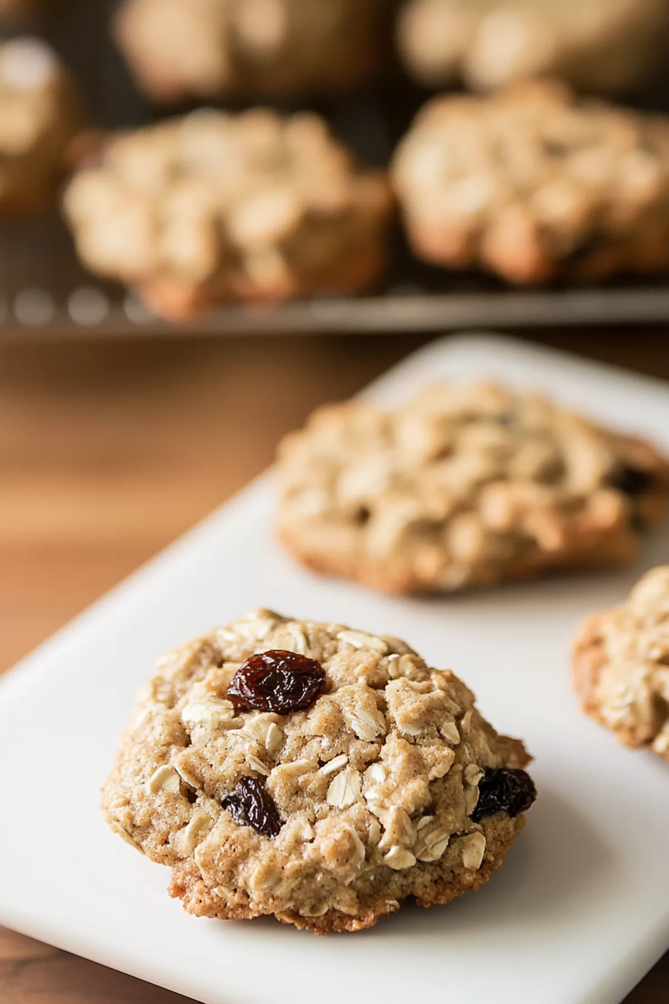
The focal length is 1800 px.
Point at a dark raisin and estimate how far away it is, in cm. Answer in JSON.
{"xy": [277, 682], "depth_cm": 26.4}
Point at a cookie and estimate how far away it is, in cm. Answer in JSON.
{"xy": [314, 776], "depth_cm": 25.6}
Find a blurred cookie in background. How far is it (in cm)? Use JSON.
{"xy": [231, 212], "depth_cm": 38.1}
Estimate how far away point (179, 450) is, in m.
0.391
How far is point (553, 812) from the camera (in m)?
0.271
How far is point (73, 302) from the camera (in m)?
0.432
